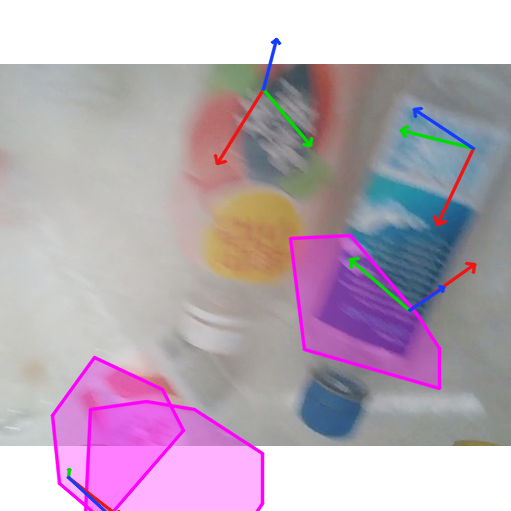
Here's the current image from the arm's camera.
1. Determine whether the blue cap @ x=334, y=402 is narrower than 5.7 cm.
Yes
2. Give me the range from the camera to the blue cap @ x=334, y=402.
It's roughly 20.3 cm from the lens.
